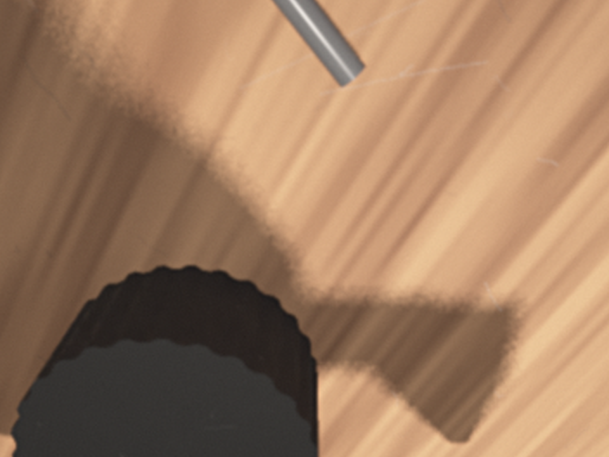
Given the surface at 478,324 and the cap at 173,421, return the one farther from the camera.
[1] the cap at 173,421
[2] the surface at 478,324
2
Next: the surface at 352,289 or the surface at 104,336, which is closer to the camera?
[1] the surface at 104,336
[2] the surface at 352,289
1
The cap at 173,421 to the surface at 352,289, how far?
[1] 2.0 centimetres
[2] 4.3 centimetres
[3] 6.4 centimetres
[4] 2.9 centimetres
2
i need the depth for the surface at 19,151
[1] 6.6 centimetres
[2] 11.4 centimetres
2
